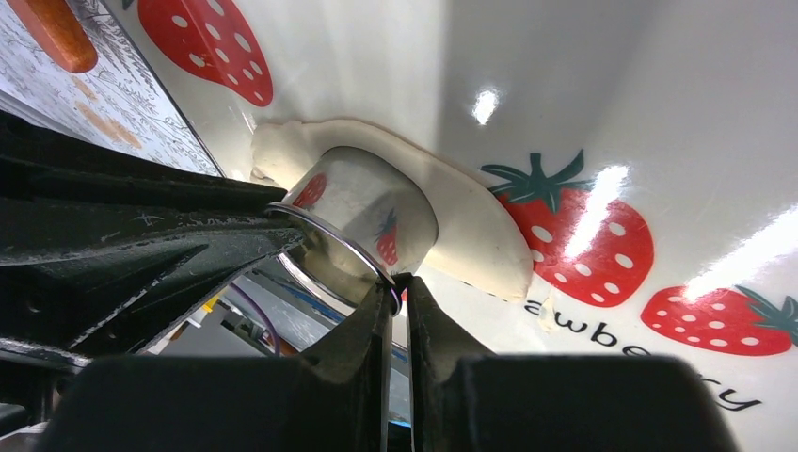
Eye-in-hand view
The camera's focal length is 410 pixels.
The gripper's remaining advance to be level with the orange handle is 95 mm.
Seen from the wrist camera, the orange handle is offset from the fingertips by 148 mm to the left.
